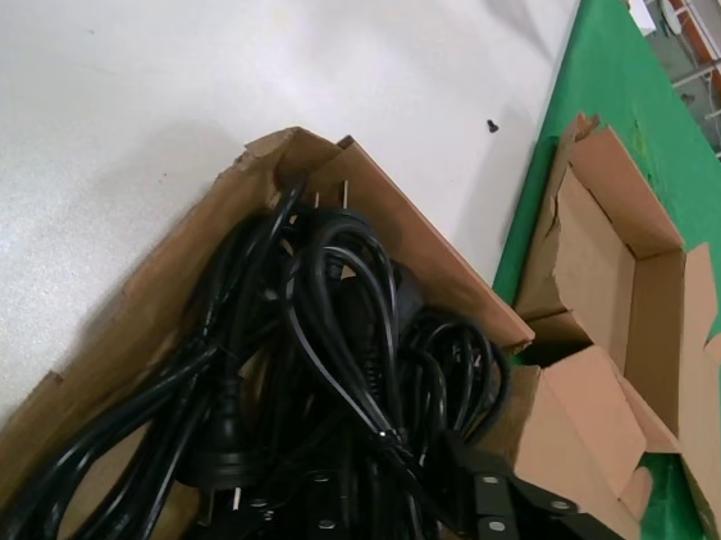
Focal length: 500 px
Could you tell me how far apart pixel (646, 165) and pixel (26, 97) really are?
(A) 0.71 m (B) 0.15 m (C) 0.32 m

(A)

how far away is pixel (48, 503) from the camera in this shot
(A) 0.16 m (B) 0.08 m

(A)

Who is nearer to the camera, pixel (113, 140) or pixel (646, 165)?
(A) pixel (113, 140) (B) pixel (646, 165)

(A)

Which is more close to camera, pixel (26, 97) or pixel (473, 55)?
(A) pixel (26, 97) (B) pixel (473, 55)

(A)

Along the camera's optical axis, how much farther is pixel (578, 81) than pixel (3, 220)?
(A) 2.63 m (B) 1.40 m (C) 0.75 m (D) 0.40 m

(D)

Straight-line distance, pixel (113, 140) to pixel (473, 55)?
(A) 1.18 m (B) 0.36 m (C) 0.79 m (D) 0.53 m

(B)

What's the spatial distance between pixel (48, 503) and pixel (578, 81)?
(A) 0.65 m (B) 1.29 m

(A)

